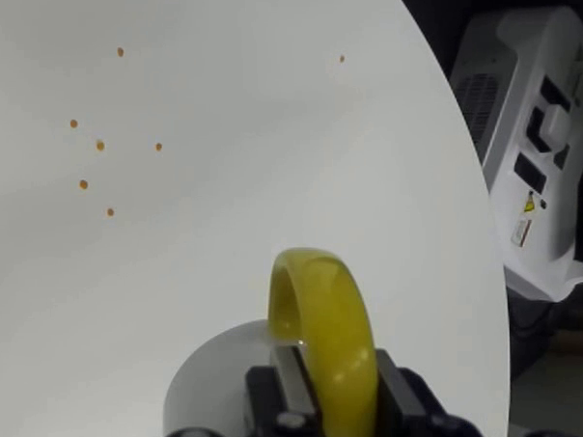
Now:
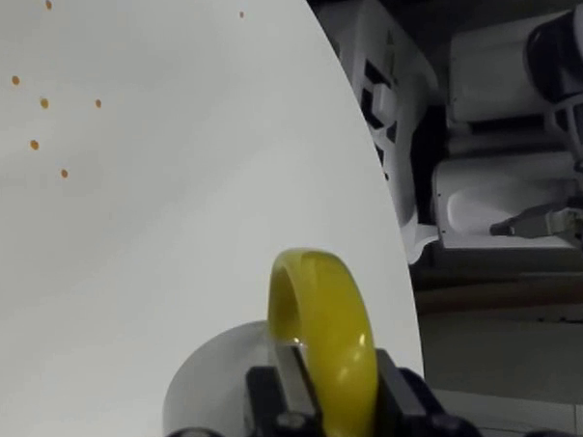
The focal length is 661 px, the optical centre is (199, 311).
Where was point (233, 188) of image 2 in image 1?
[298, 234]
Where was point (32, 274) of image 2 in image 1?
[61, 303]
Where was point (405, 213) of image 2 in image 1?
[560, 246]
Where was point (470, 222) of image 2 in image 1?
out of view
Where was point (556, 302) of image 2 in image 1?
out of view
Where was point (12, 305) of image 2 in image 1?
[36, 329]
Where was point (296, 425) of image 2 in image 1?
on the gripper
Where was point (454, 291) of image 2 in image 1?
out of view
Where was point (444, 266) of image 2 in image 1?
out of view
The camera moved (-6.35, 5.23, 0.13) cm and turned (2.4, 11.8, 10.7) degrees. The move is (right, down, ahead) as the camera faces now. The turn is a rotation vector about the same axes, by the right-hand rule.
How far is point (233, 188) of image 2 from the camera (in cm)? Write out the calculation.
Match in image 1: (298, 234)
Lens distortion: small
With the camera's turn undone = (298, 234) rotated by (-2.4, -11.8, -10.7) degrees = (148, 258)
Shift in x = 148 - 233 = -85 px
Pixels from centre = 148 - 199 = -51 px
Depth = (focal length * move right - pixels from centre * move ahead) / shift = (661 * (-6.35) - (-51) * 0.13) / (-85) = (-4197.35 - (-6.63)) / (-85) = -4190.72 / (-85) = 49.3 cm
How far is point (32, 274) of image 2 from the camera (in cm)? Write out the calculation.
Match in image 1: (61, 303)
Lens distortion: small
With the camera's turn undone = (61, 303) rotated by (-2.4, -11.8, -10.7) degrees = (-85, 372)
Shift in x = -85 - 32 = -117 px
Pixels from centre = -85 - 199 = -284 px
Depth = (focal length * move right - pixels from centre * move ahead) / shift = (661 * (-6.35) - (-284) * 0.13) / (-117) = (-4197.35 - (-36.92)) / (-117) = -4160.43 / (-117) = 35.6 cm
